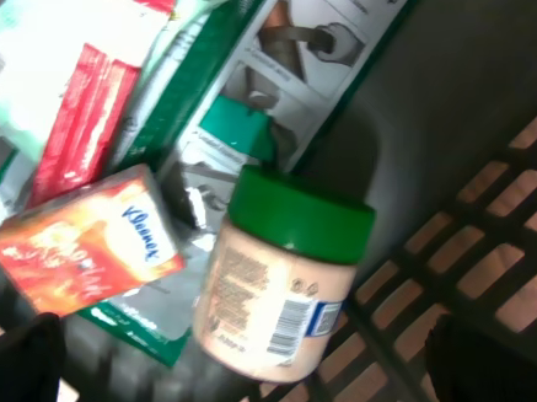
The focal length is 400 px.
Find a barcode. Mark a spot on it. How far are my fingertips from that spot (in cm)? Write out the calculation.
Where the fingertips would meet: pixel (238, 336), depth ≈ 9.5 cm
Barcode: pixel (293, 321), depth ≈ 16.0 cm
Forward = object depth − fingertip depth = 16.0 − 9.5 = 6.5 cm
Right of the fingertips ≈ 2.1 cm
Down from the fingertips ≈ 1.7 cm
Total distance = √(forward² + right² + down²) = √(6.5² + 2.1² + 1.7²) = 7.0 cm
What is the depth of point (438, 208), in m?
0.210
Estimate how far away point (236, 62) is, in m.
0.197
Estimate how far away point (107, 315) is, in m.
0.223
